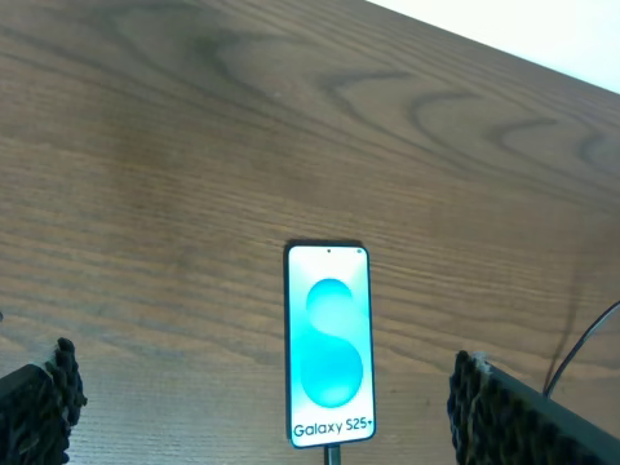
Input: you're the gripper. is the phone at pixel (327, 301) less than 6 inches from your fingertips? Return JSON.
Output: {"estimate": false}
